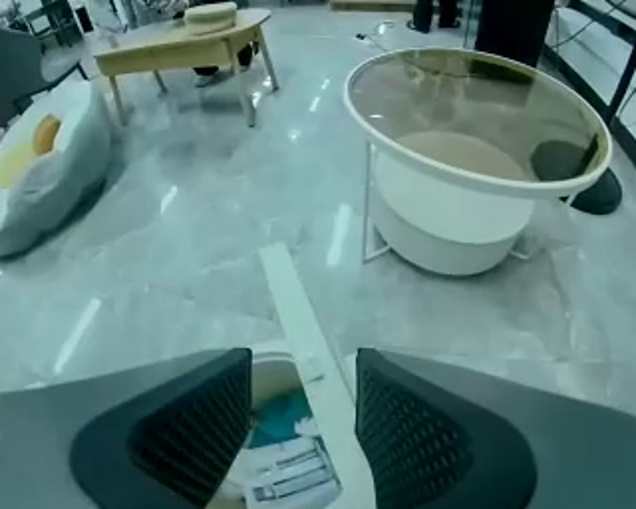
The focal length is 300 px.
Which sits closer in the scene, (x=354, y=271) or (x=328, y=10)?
(x=354, y=271)

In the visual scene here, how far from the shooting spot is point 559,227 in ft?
2.939

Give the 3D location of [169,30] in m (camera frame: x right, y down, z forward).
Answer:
(-0.730, -1.082, 1.116)

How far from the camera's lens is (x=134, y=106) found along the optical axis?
5.277 feet

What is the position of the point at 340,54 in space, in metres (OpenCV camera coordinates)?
(0.180, -1.405, 1.829)

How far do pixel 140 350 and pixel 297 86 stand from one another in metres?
1.536

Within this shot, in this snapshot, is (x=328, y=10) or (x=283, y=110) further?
(x=328, y=10)

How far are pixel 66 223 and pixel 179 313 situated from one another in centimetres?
76.3

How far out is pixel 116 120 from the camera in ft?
4.999

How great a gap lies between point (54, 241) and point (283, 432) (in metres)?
1.167

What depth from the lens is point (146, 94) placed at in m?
1.700

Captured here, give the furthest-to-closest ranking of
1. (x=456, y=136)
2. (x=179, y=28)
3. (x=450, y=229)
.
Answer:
(x=179, y=28) > (x=456, y=136) > (x=450, y=229)

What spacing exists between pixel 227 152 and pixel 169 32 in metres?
0.689

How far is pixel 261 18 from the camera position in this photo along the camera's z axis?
3.457 ft

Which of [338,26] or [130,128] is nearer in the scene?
[130,128]

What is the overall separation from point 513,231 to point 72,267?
1396mm

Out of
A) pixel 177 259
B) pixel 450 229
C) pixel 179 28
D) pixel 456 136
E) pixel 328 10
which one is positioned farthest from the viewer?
pixel 328 10

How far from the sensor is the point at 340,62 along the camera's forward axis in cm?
173.3

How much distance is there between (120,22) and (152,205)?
4781mm

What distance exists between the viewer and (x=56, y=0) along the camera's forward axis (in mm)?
2850

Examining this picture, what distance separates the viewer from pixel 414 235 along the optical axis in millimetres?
722

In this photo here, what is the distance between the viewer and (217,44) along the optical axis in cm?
99.2

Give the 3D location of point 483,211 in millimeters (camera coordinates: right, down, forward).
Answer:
(394, -91, 658)
